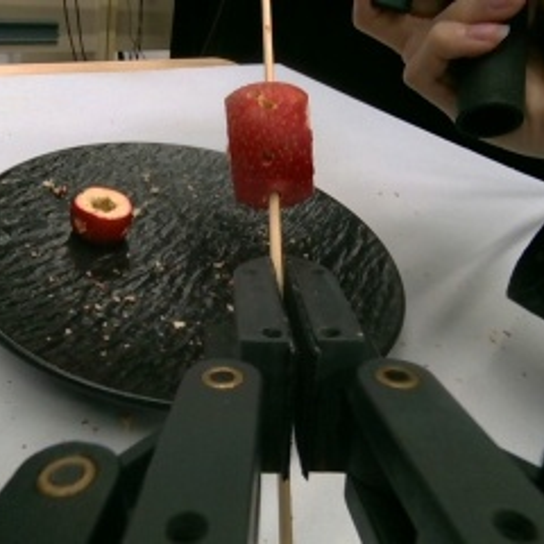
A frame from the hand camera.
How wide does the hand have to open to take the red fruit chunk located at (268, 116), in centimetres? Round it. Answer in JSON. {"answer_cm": 2}
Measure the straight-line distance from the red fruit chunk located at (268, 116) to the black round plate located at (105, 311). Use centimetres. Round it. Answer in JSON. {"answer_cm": 12}
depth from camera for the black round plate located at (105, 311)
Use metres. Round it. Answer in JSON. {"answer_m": 0.20}
